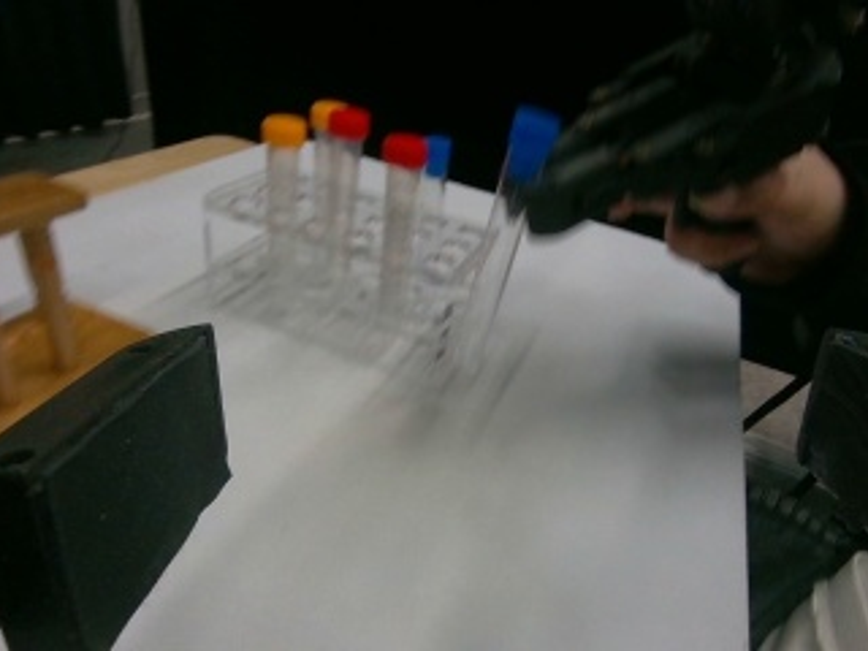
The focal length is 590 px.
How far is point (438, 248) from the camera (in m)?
0.33
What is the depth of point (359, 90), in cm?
126.2
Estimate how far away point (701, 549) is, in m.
0.26
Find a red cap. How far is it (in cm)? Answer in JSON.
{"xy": [405, 145], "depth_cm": 27.7}
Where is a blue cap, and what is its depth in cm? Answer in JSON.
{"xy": [533, 134], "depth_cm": 20.9}
